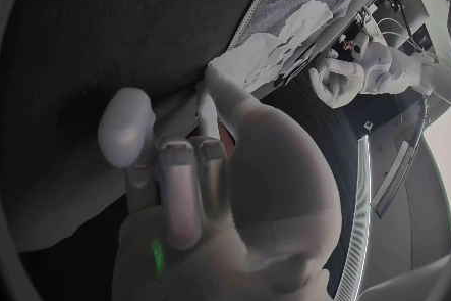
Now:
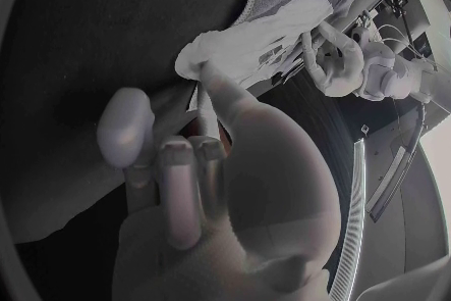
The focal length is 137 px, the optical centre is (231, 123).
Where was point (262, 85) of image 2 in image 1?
[265, 88]
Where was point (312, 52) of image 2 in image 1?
moved
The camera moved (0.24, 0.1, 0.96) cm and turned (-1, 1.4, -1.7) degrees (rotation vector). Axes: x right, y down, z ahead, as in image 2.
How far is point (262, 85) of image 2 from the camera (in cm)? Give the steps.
Same point in image 1: (265, 88)
Lens distortion: too large to triangulate
Depth ≈ 39.8 cm
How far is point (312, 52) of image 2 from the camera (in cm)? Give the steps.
Same point in image 1: it moved, so can't triangulate
Depth ≈ 21.1 cm
